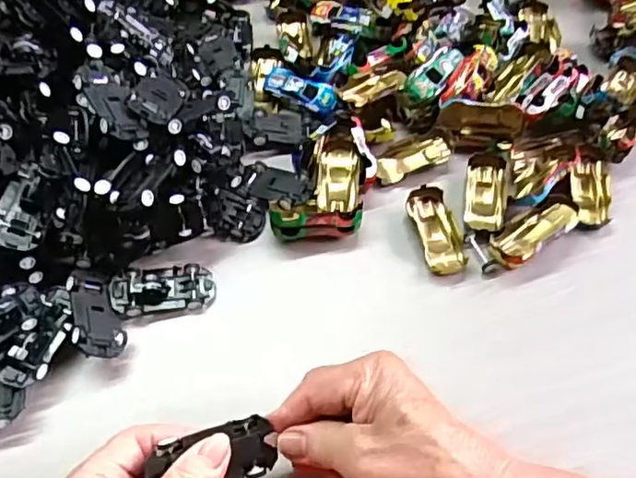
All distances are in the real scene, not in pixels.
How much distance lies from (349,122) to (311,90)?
5.3 centimetres

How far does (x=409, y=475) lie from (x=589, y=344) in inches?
7.15

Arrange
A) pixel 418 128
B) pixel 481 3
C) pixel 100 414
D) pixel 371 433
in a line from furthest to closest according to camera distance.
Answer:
1. pixel 481 3
2. pixel 418 128
3. pixel 100 414
4. pixel 371 433

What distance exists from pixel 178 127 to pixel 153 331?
5.37 inches

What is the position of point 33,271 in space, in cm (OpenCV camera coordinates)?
(-18.2, 2.1, 39.4)

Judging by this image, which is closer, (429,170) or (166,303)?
(166,303)

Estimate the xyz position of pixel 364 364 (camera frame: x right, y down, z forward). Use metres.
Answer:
(0.023, 0.062, 0.304)

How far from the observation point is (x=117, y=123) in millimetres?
388

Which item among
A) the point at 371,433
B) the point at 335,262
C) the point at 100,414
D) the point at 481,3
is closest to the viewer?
the point at 371,433

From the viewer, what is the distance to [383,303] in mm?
418

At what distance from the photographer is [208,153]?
41.1 centimetres

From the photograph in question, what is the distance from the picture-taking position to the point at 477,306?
409 mm

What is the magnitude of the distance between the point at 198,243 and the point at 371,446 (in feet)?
0.69

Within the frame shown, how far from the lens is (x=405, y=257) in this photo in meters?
0.43

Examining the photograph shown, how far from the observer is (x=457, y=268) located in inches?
16.52

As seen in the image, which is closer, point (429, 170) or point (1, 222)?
point (1, 222)

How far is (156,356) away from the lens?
39.5 cm

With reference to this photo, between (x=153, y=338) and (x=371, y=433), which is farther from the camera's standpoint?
(x=153, y=338)

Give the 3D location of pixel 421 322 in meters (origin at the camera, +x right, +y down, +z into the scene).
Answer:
(0.069, 0.056, 0.410)

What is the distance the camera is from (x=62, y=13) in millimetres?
418

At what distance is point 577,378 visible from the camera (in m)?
0.38

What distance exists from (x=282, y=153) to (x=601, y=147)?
23.8cm

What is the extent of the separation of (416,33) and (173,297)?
297mm
